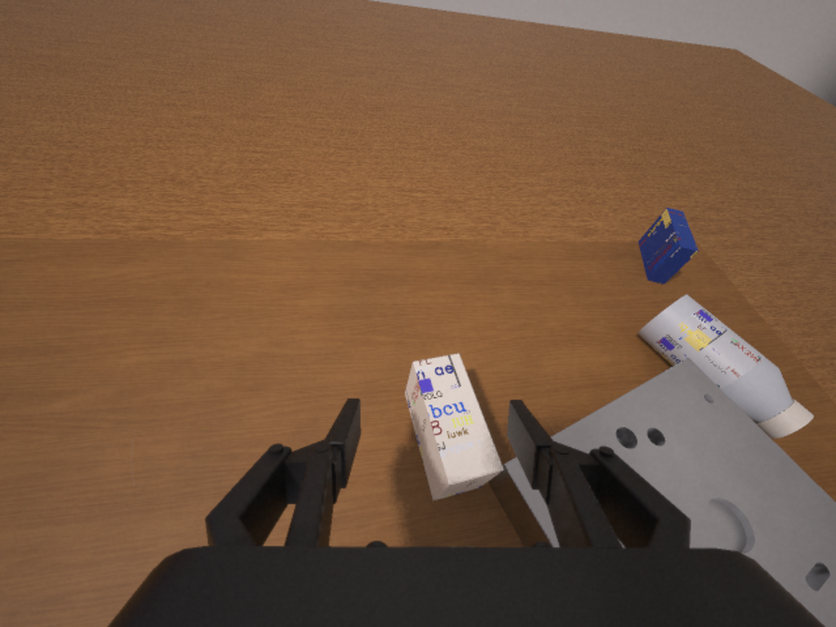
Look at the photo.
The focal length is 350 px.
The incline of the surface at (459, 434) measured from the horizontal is 0 deg.
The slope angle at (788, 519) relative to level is 0 deg.
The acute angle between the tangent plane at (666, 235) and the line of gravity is 0 deg.
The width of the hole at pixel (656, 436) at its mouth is 0.012 m.
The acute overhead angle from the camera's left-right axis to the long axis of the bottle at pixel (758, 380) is 58 deg.
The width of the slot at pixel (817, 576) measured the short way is 0.007 m.
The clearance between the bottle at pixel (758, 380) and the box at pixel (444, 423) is 0.177 m.
